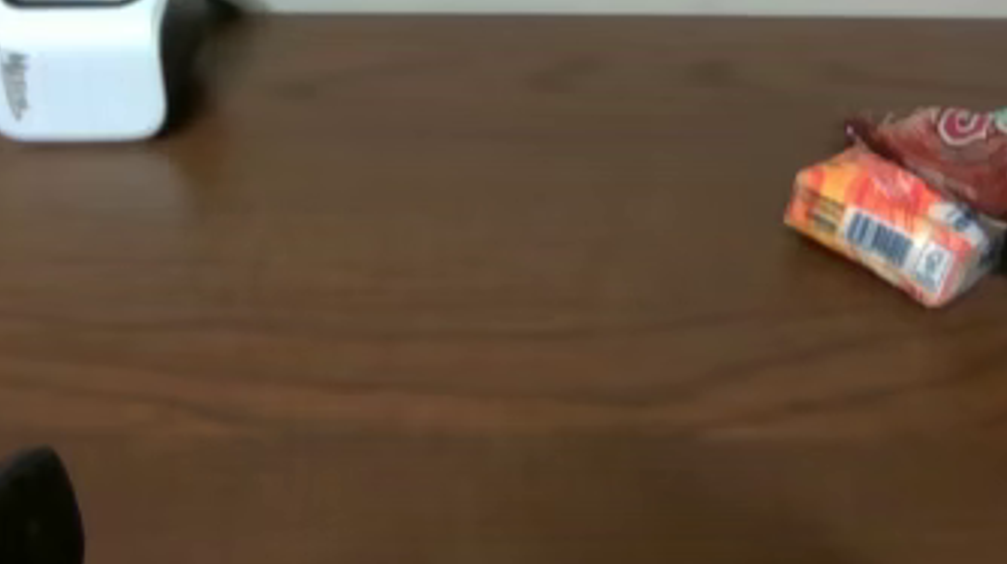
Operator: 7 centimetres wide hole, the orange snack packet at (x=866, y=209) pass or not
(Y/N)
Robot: Y.
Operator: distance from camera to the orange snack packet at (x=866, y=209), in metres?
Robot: Maybe 0.387 metres.
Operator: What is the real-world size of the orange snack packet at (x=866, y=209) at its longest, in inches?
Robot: Somewhere around 3.1 inches.
